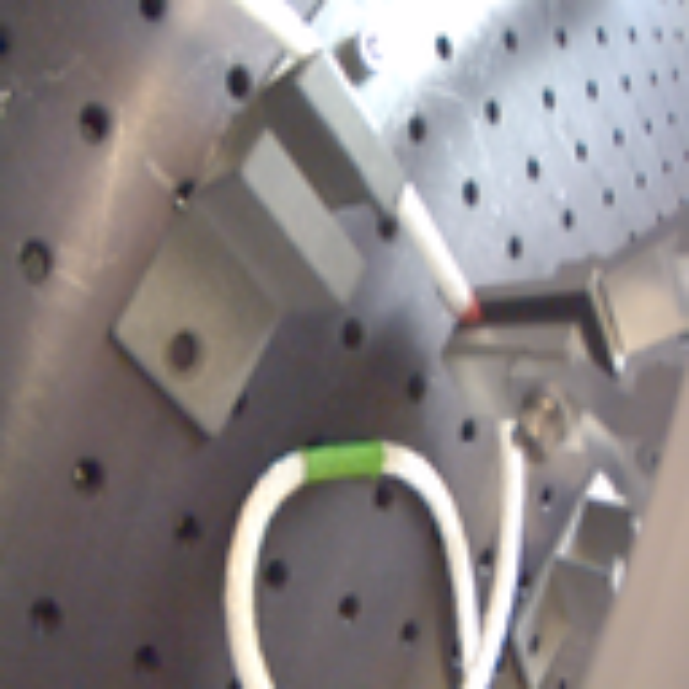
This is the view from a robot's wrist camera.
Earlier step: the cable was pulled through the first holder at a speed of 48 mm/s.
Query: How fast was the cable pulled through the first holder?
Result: 48 mm/s
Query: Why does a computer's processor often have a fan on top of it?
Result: The fan carries away heat so the processor doesn't overheat.
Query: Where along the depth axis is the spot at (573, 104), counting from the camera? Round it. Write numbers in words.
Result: Eight inches.
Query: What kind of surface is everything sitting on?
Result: A metal board with holes
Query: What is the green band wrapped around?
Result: The white cable
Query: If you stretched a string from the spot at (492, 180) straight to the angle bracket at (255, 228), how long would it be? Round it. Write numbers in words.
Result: Four inches.
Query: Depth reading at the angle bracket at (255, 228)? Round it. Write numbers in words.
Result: Four inches.
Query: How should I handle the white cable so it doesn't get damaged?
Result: Gently, without sharp bends
